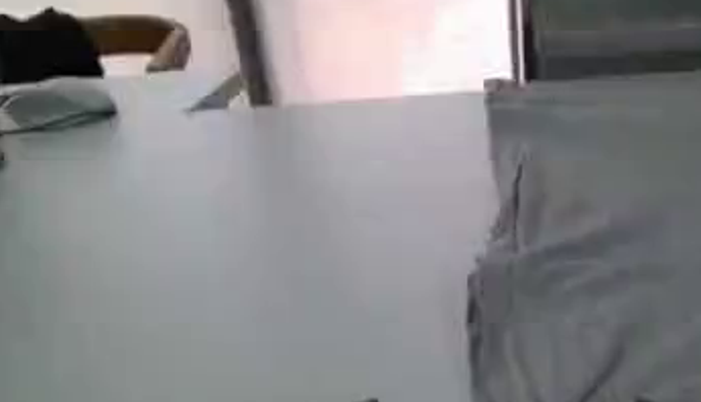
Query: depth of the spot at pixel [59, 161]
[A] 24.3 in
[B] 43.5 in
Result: A
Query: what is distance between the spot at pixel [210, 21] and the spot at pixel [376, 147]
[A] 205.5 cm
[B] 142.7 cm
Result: B
